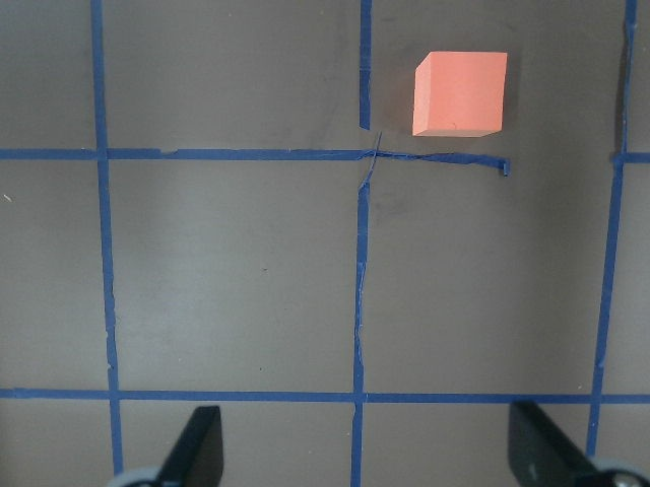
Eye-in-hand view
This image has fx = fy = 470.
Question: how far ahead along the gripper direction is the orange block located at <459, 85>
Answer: about 23.1 cm

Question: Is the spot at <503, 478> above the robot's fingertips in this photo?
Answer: no

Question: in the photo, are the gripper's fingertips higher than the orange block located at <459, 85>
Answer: no

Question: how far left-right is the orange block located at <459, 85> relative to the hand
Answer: right: 9.1 cm

